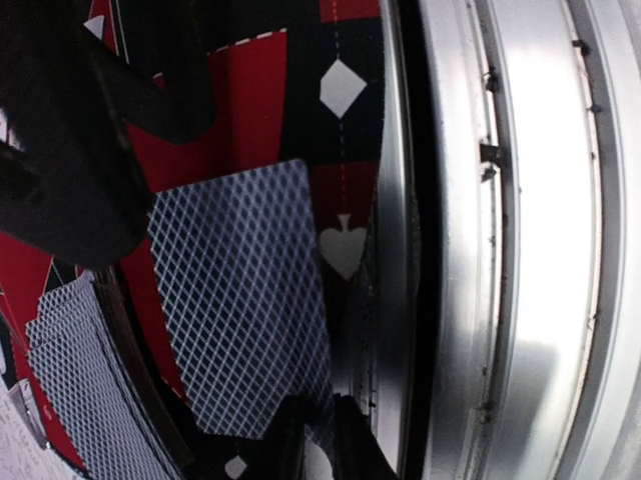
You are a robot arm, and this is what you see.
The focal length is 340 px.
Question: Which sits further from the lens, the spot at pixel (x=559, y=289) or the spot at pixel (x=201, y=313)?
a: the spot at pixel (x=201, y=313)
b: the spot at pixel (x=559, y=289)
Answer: a

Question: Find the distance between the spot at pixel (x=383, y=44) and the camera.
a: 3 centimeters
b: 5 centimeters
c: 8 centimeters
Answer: c

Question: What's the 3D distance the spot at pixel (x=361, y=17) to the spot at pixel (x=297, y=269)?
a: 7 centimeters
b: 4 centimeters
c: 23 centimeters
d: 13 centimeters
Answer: a

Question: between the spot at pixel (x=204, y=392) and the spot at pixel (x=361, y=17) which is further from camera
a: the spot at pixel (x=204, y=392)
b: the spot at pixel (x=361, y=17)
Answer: a

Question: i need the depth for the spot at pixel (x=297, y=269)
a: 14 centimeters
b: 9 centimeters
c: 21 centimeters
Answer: b

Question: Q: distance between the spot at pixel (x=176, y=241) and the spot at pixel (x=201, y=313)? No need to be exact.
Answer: 2 centimeters.

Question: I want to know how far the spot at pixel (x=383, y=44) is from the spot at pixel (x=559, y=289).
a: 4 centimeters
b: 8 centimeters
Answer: b

